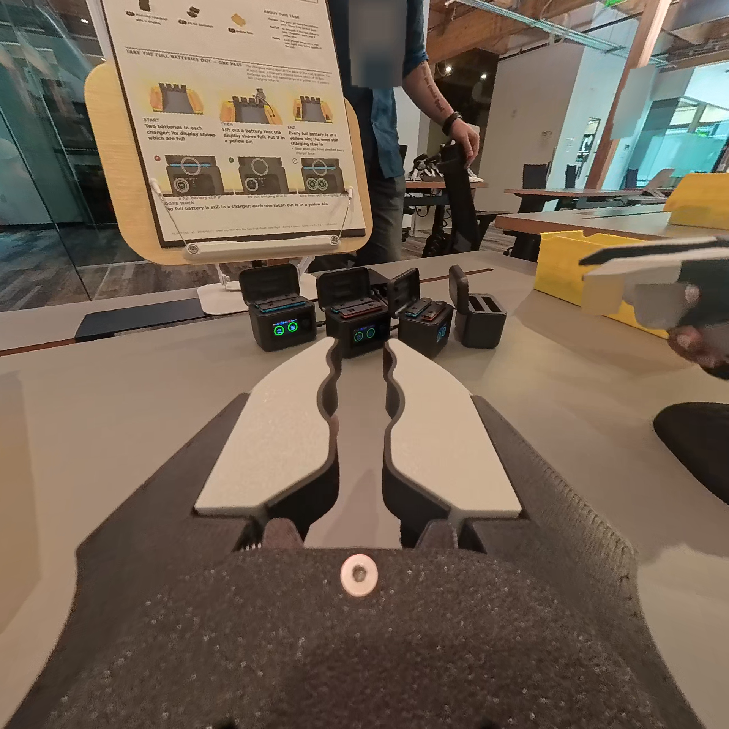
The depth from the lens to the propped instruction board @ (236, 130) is 0.412 m.
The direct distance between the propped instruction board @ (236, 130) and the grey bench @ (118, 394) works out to 0.369 m.
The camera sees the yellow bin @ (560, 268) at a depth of 0.540 m.
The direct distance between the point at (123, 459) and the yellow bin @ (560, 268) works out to 0.660 m.
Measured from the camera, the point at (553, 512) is 0.063 m away.
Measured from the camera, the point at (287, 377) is 0.101 m away.
